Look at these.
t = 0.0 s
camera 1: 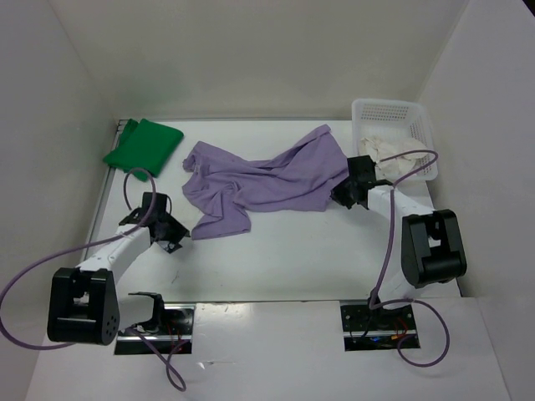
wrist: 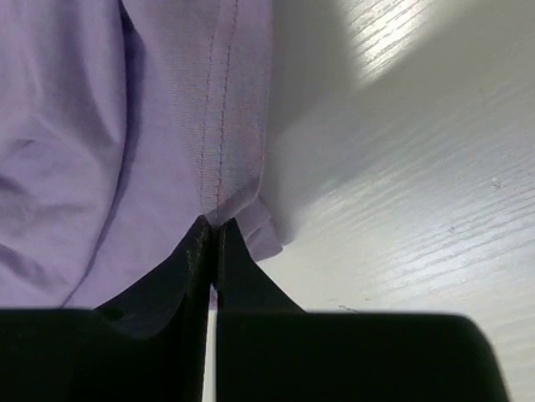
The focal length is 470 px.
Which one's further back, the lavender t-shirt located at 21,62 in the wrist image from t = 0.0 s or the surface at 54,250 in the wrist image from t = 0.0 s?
The surface at 54,250 in the wrist image from t = 0.0 s
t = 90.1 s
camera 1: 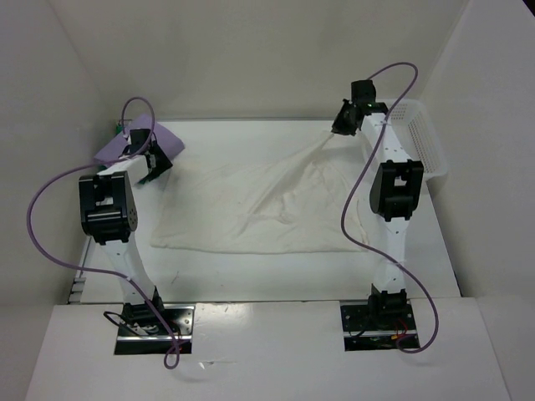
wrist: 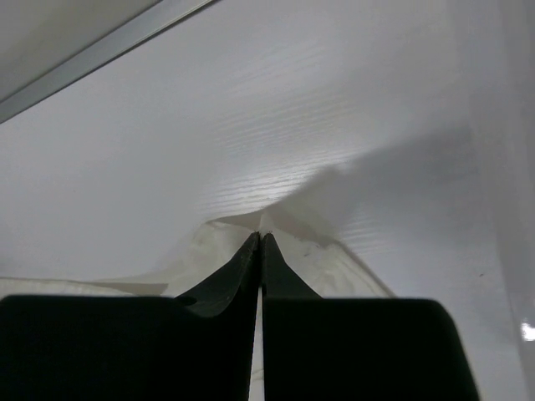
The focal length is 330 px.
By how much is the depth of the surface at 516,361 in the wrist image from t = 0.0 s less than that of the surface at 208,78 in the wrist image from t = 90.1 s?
0.084 m
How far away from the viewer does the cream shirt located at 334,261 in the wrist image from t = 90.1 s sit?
0.252 m
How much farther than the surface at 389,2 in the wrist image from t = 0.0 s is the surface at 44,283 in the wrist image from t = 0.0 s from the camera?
0.157 m
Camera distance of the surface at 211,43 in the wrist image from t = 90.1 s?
0.256 m
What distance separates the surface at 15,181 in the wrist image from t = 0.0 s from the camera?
0.265 m
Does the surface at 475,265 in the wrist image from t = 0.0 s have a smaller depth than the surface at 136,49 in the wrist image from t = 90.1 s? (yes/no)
Yes
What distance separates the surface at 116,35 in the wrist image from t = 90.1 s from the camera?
0.292 m
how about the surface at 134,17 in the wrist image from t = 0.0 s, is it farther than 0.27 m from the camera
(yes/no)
No
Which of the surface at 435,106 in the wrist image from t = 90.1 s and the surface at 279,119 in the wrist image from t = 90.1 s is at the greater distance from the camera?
The surface at 279,119 in the wrist image from t = 90.1 s
